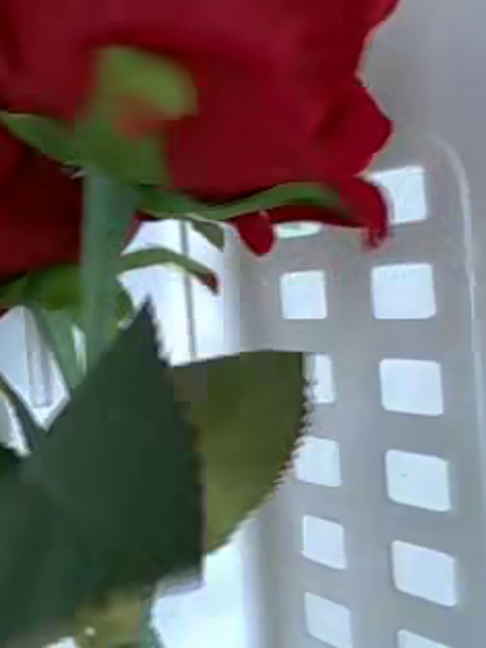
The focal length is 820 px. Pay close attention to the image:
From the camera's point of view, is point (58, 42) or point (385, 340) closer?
point (58, 42)

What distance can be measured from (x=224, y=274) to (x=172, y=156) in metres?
0.139

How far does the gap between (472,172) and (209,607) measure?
15.2cm

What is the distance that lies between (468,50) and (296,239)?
0.074 meters

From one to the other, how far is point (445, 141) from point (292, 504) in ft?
0.393

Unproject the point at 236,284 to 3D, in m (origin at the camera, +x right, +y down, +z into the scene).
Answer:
(-0.002, -0.013, 0.260)

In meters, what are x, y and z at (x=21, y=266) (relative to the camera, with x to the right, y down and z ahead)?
(-0.044, -0.012, 0.160)

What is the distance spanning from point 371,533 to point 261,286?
8.1cm

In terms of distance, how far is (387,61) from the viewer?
8.23 inches

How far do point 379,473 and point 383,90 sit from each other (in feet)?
0.340

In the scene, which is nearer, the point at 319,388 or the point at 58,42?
the point at 58,42

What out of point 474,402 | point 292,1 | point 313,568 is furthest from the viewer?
point 313,568

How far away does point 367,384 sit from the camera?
0.228 meters

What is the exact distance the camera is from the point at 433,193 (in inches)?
8.13

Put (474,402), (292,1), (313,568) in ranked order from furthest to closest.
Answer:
(313,568) > (474,402) > (292,1)

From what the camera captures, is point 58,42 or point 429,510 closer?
point 58,42

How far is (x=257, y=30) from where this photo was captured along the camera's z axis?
0.108m

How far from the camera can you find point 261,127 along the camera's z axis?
113mm

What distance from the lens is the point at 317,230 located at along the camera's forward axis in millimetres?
234

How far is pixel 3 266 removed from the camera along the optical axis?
0.159 meters

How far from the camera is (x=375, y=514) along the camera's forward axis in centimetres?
23.3

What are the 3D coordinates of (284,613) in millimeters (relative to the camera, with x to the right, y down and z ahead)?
(13, 92, 263)

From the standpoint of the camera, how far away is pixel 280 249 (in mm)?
247
